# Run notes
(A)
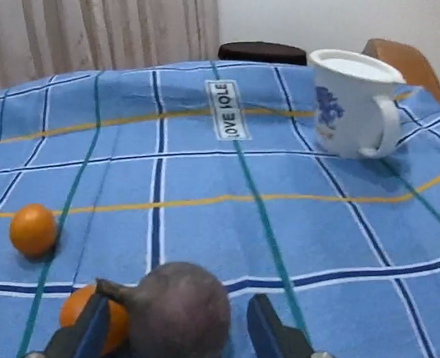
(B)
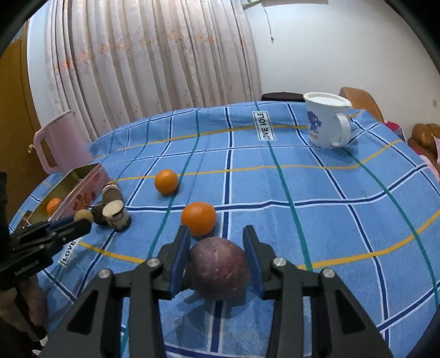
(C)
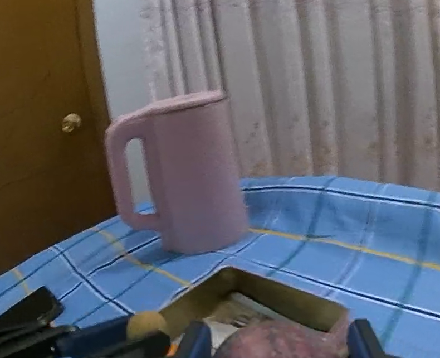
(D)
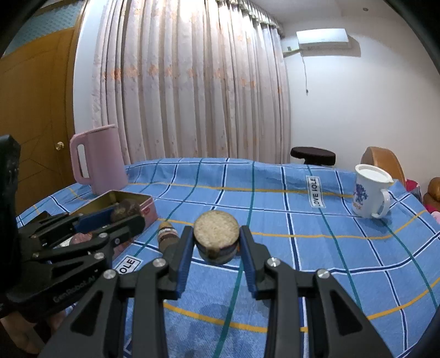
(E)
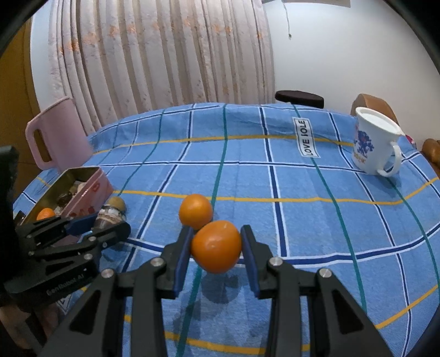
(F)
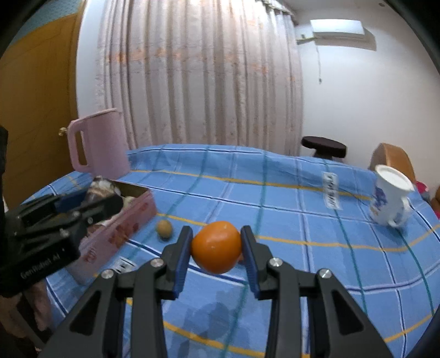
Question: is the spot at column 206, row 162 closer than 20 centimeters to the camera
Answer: No

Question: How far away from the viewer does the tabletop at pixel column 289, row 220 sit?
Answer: About 25.5 centimeters

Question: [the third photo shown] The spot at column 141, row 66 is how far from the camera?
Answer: About 98.5 centimeters

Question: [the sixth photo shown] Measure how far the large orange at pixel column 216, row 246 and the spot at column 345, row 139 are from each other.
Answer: About 258.2 centimeters

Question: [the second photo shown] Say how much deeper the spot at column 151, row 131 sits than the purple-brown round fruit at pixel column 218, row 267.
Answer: About 33.9 centimeters

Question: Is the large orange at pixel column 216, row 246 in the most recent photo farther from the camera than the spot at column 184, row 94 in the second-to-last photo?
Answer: No

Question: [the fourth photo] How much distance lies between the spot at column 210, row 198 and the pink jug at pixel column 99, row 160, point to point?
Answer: About 36.3 centimeters

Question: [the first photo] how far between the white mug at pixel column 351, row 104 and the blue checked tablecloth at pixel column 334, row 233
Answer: About 13.2 centimeters

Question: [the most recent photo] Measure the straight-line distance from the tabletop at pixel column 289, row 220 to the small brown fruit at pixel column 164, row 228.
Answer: About 19.6 centimeters

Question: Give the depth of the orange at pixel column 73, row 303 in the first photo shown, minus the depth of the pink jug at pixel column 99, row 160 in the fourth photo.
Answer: -30.7 centimeters

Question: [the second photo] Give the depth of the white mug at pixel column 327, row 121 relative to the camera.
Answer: About 23.1 centimeters

